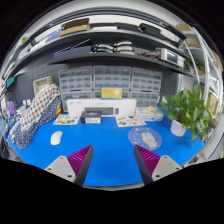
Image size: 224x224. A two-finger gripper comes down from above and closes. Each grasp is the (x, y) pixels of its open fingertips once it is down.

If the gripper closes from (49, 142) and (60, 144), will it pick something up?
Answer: No

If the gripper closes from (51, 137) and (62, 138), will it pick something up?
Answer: Yes

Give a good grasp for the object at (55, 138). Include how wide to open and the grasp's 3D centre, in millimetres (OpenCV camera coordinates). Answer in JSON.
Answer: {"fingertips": [[50, 139], [62, 139]], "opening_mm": 89, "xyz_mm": [-327, 161, 417]}

